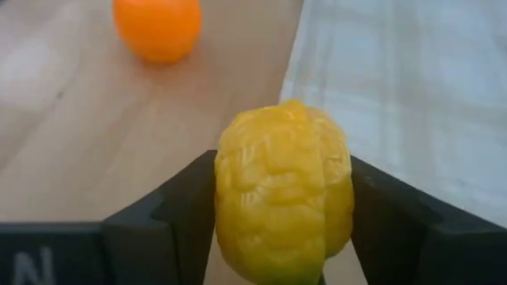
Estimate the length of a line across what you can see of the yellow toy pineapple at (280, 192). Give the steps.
Physical size ≈ 4.0 cm
Opposite edges: (216, 192), (352, 192)
Size in the image = 352 − 216 = 136 px
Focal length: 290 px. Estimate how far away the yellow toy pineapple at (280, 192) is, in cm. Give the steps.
Distance = focal length × physical size / size in the image = 290 × 4.0 / 136 = 8.5 cm
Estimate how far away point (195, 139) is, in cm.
16.4
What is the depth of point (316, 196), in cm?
7.8
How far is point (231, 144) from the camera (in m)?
0.088
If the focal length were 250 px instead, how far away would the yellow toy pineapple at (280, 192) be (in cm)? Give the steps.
Distance = focal length × physical size / size in the image = 250 × 4.0 / 136 = 7.4 cm
